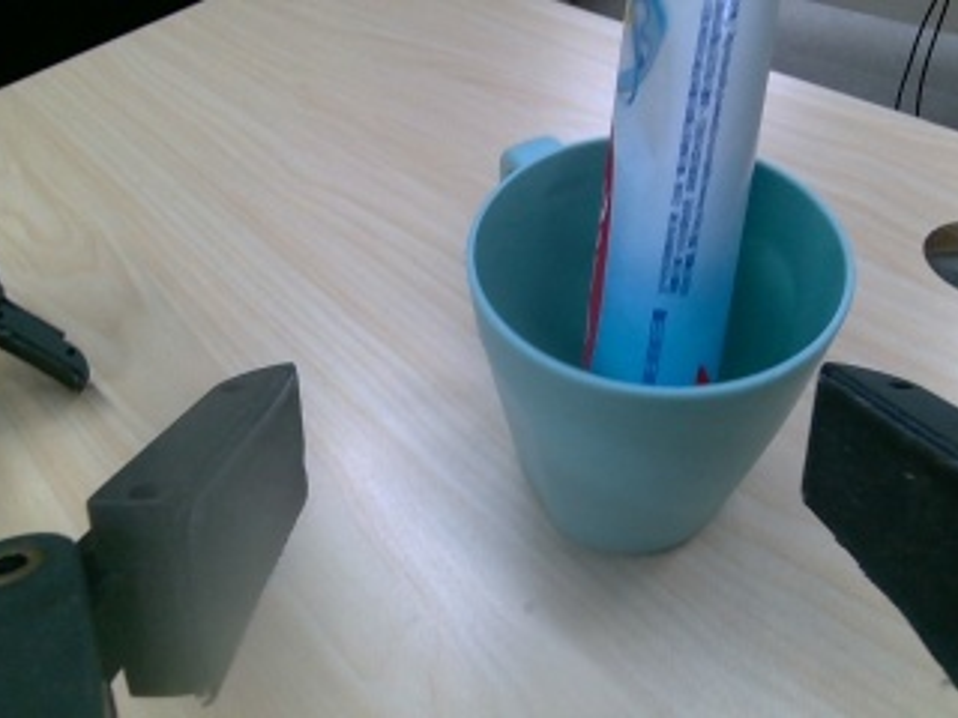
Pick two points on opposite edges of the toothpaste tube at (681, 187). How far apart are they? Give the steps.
True size ≈ 3.3 cm
Endpoints: (606, 177), (746, 197)
Size in pixels = √((746 - 606)² + (197 - 177)²) = 141 px
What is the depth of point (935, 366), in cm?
24.3
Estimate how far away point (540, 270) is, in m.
0.195
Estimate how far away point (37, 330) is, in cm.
25.1
